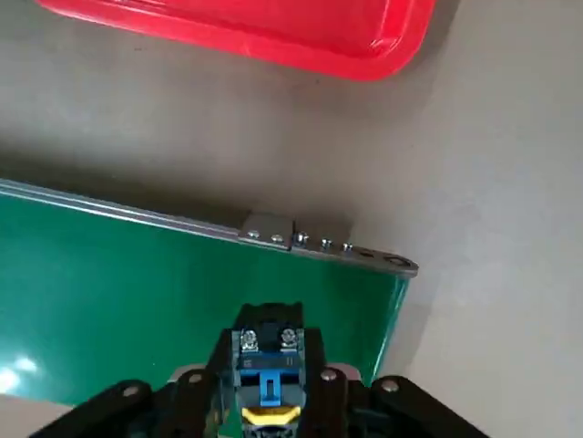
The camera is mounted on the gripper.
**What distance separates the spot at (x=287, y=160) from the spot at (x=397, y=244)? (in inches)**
4.3

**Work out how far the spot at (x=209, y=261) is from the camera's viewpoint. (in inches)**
8.7

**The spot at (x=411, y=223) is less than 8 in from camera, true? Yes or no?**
No.

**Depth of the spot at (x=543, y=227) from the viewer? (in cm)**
27.5

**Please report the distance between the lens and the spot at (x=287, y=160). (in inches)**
10.6

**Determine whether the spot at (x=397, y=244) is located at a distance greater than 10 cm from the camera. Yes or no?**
Yes.

